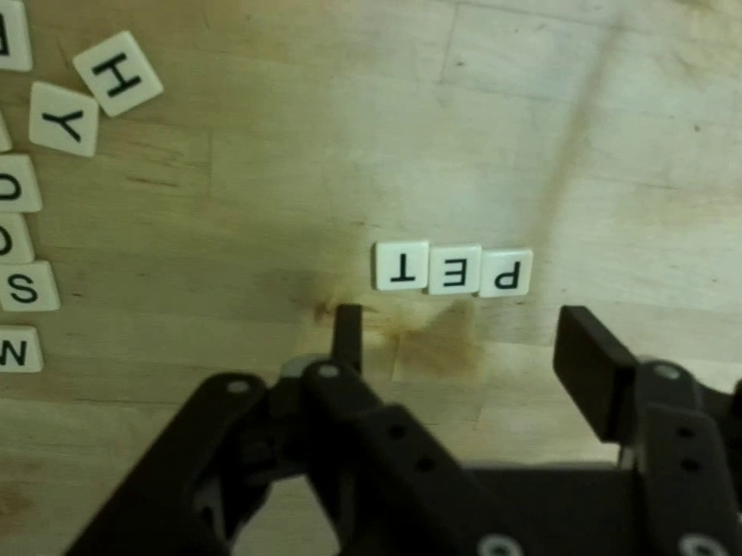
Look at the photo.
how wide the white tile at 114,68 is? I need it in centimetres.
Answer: around 1.9 centimetres
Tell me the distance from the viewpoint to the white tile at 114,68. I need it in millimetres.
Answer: around 164 millimetres
